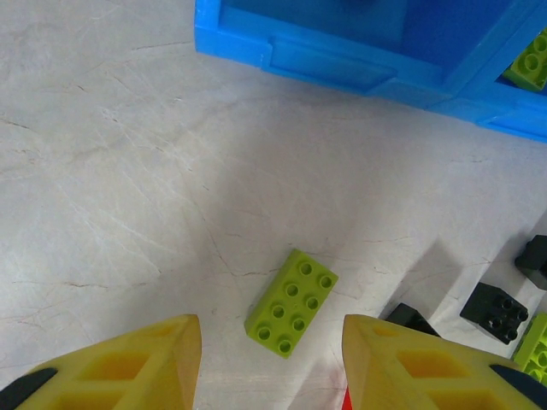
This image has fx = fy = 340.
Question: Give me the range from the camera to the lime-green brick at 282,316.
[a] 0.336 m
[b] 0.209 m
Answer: b

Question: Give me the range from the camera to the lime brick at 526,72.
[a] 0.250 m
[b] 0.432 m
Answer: a

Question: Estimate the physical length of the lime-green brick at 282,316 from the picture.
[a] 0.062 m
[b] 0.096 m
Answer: a

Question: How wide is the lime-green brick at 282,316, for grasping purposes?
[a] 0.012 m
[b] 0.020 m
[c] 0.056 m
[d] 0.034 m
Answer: d

